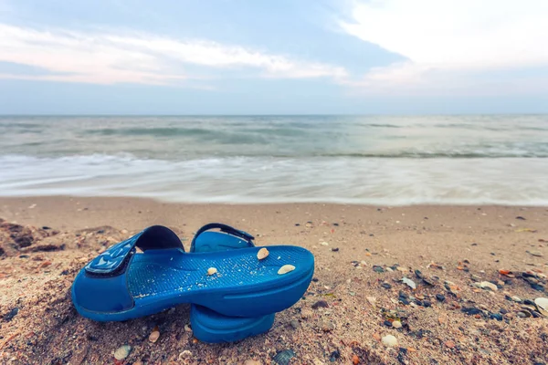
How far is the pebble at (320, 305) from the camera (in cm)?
43.7
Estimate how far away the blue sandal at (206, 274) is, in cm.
34.1
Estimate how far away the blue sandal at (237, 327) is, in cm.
34.0
